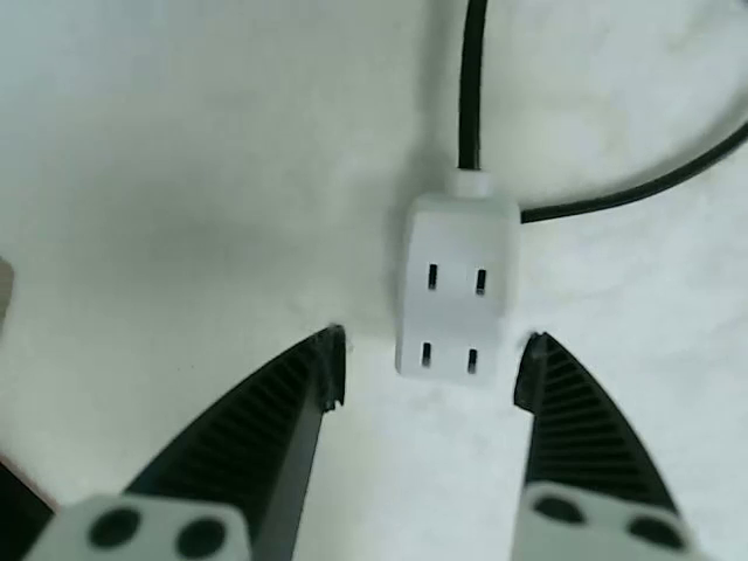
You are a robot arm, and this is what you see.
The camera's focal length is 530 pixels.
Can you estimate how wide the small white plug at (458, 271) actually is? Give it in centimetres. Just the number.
2.9
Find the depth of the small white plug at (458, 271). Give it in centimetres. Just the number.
13.3
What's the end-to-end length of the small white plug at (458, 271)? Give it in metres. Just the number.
0.055
